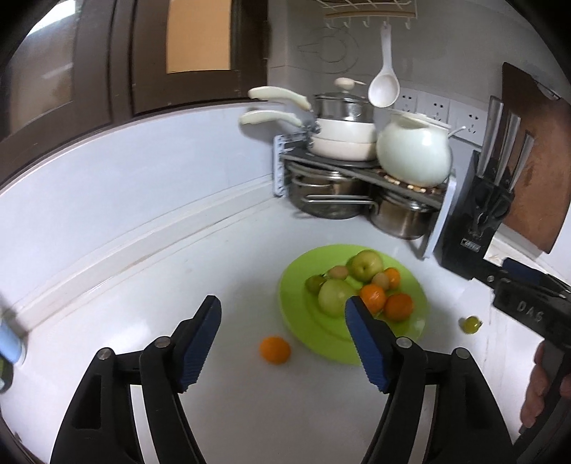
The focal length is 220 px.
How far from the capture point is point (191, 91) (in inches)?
14.08

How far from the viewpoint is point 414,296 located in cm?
28.0

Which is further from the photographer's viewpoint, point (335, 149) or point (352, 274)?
point (335, 149)

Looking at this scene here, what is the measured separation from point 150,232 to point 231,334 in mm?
257

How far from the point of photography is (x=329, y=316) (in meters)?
0.275

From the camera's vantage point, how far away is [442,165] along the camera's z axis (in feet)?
0.933

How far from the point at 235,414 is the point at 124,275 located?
0.314 meters

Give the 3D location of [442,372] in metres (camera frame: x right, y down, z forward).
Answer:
(0.061, 0.050, 0.056)

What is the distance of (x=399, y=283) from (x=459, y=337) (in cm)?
13.7

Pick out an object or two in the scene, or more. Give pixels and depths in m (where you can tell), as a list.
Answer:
- small green fruit [470,324]
- green plate [321,342]: 0.232 m

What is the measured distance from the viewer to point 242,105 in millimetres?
408

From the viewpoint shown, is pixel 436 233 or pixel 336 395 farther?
pixel 436 233

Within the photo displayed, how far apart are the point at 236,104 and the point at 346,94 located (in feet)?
0.804

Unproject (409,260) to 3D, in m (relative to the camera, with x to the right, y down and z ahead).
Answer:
(0.244, 0.035, 0.373)

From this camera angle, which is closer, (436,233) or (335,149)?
(436,233)

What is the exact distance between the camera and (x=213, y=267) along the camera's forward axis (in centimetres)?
36.0

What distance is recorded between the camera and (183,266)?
0.357 meters

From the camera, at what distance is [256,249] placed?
40.1 centimetres
